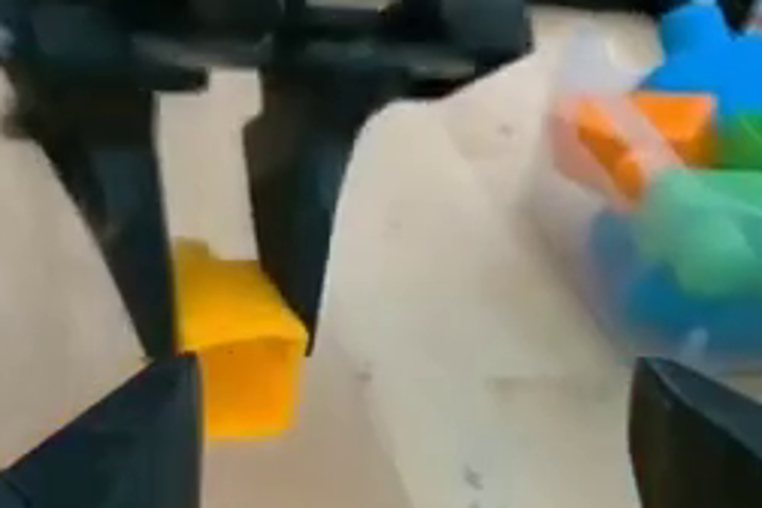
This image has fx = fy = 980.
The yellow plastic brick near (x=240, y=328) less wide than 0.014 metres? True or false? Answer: False.
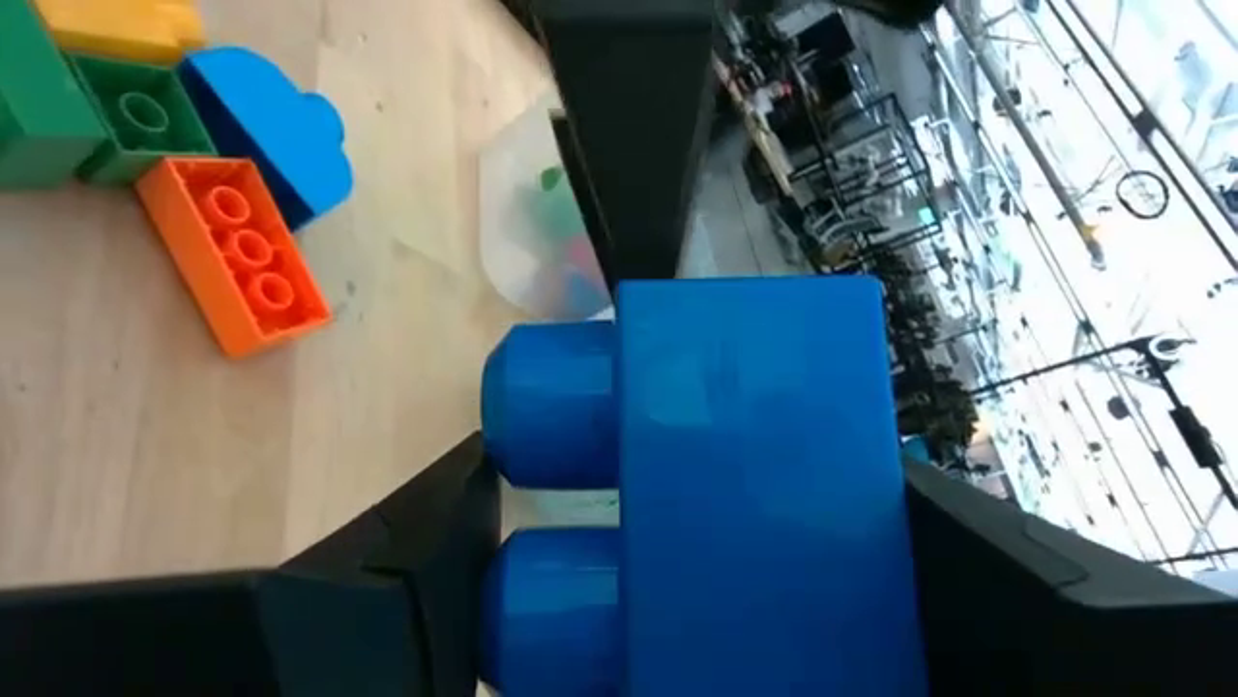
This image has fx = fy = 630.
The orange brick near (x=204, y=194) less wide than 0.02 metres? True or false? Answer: False.
